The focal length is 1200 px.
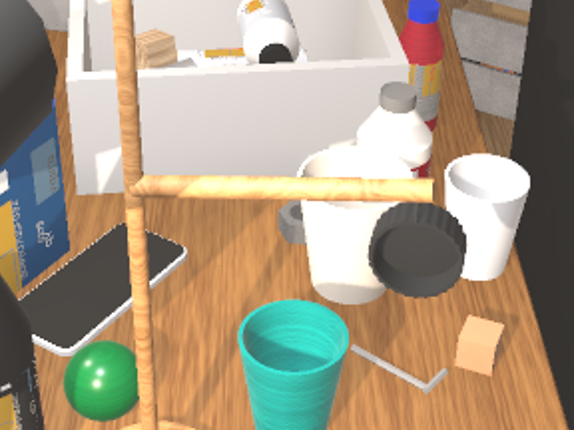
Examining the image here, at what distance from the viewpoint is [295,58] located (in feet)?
3.668

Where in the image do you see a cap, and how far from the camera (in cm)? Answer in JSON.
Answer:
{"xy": [417, 249], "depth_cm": 68.2}

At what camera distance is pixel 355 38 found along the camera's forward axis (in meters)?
1.239

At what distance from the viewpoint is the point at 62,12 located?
52.33 inches

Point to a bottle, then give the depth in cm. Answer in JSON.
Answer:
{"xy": [425, 56], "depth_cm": 113.4}

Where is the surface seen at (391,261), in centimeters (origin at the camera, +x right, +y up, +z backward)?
(6.1, -2.7, -69.1)

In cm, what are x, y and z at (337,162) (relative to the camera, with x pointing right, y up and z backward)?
(4.2, 4.4, -98.1)

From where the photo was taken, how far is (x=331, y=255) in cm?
94.5

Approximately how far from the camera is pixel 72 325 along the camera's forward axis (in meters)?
0.941

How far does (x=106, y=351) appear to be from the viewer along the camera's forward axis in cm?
84.8

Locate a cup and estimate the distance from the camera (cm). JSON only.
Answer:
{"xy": [483, 215], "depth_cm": 95.4}

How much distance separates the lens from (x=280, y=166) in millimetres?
1105

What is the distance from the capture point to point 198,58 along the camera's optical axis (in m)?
1.150

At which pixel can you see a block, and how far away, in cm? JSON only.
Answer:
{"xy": [479, 345], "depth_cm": 90.1}
